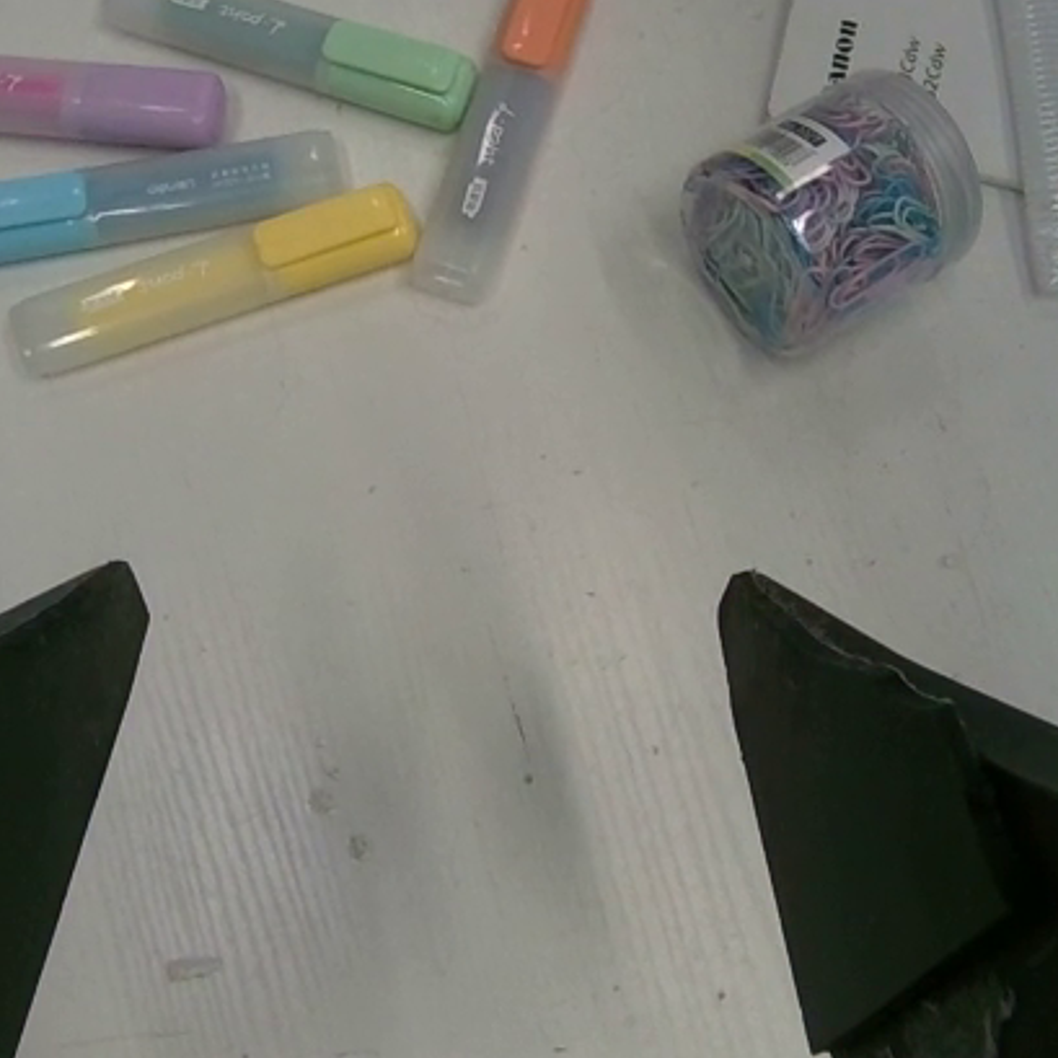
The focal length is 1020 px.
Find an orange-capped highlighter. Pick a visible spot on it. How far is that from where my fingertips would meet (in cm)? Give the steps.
Where the fingertips would meet: pixel (428, 596), depth ~ 14.9 cm
Orange-capped highlighter: pixel (474, 215), depth ~ 29.3 cm
Ahead = object depth - fingertip depth = 29.3 - 14.9 = 14.4 cm
Right of the fingertips ~ 0.7 cm
Down from the fingertips ~ -9.4 cm
Total distance = sqrt(ahead**2 + right**2 + down**2) = sqrt(14.4**2 + 0.7**2 + (-9.4)**2) = 17.2 cm
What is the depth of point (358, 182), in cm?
30.9
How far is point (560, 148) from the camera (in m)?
0.312
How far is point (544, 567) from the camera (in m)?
0.283
